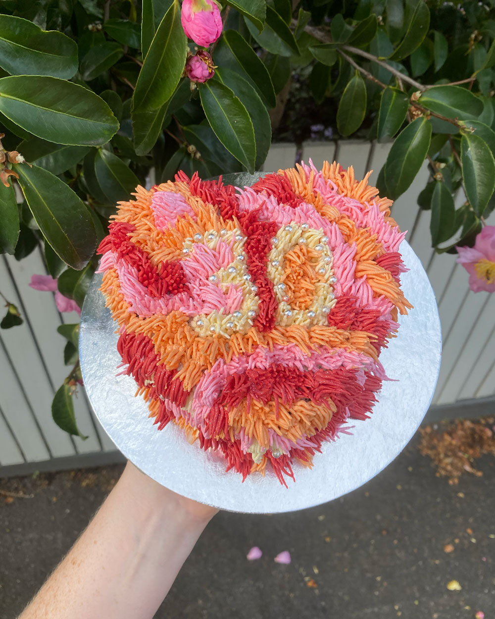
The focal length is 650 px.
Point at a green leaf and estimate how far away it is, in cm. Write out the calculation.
Pixel: (59, 215)
Edges: (24, 163), (87, 261)
Size in the image = √((87 − 24)² + (261 − 163)²) = 117 px
Actual size ≈ 7.4 cm
Distance = focal length × actual size / size in the image = 650 × 7.4 / 117 = 41.1 cm
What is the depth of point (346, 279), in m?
0.434
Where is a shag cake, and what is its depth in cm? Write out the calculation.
Pixel: (257, 309)
Edges: (229, 185), (291, 477)
Size in the image = √((291 − 229)² + (477 − 185)²) = 299 px
Actual size ≈ 19.6 cm
Distance = focal length × actual size / size in the image = 650 × 19.6 / 299 = 42.6 cm
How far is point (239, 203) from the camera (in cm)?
44.7
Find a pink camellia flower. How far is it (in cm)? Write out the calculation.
Pixel: (52, 287)
Edges: (31, 275), (79, 314)
Size in the image = √((79 − 31)² + (314 − 275)²) = 62 px
Actual size ≈ 6.1 cm
Distance = focal length × actual size / size in the image = 650 × 6.1 / 62 = 64.0 cm
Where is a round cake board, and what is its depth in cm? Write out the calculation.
Pixel: (257, 488)
Edges: (106, 431), (430, 399)
Size in the image = √((430 − 106)² + (431 − 399)²) = 326 px
Actual size ≈ 24.5 cm
Distance = focal length × actual size / size in the image = 650 × 24.5 / 326 = 48.8 cm
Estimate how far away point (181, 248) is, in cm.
42.8
